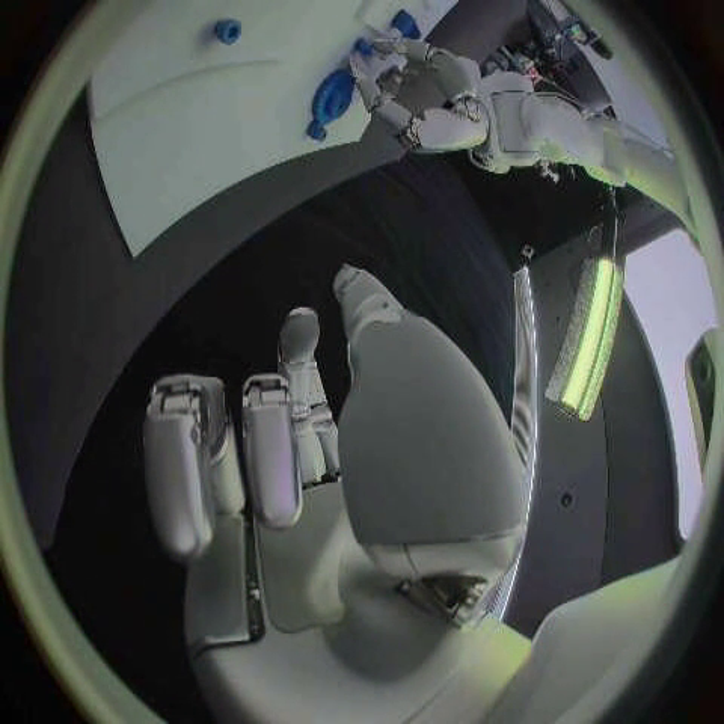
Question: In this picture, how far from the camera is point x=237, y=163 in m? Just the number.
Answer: 0.146

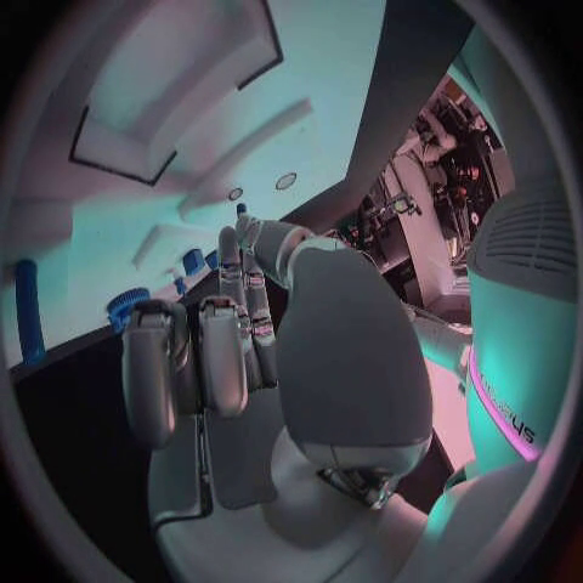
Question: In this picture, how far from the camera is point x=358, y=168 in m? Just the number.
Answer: 0.211

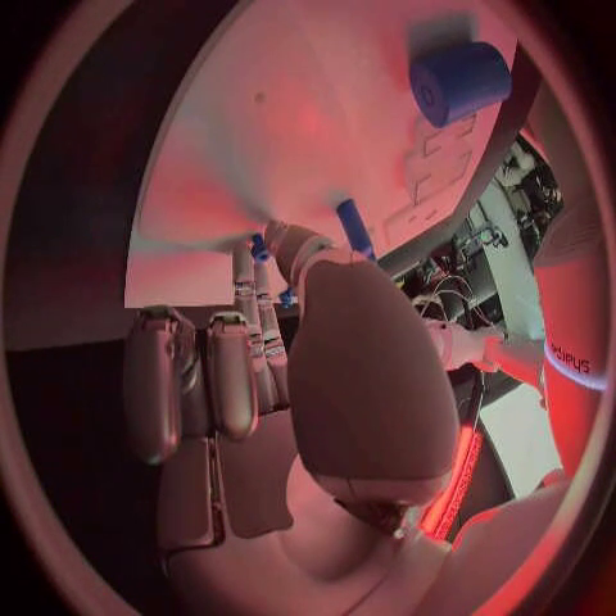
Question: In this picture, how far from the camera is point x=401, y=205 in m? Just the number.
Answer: 0.177

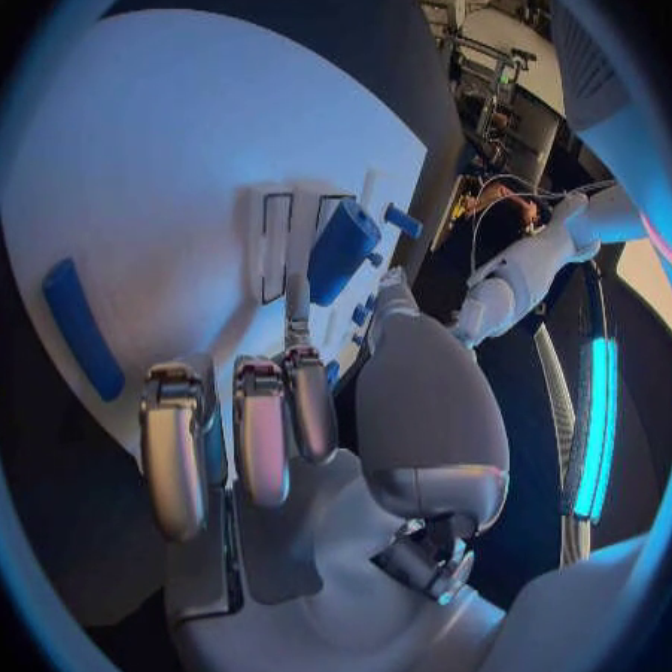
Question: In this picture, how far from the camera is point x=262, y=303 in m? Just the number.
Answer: 0.122

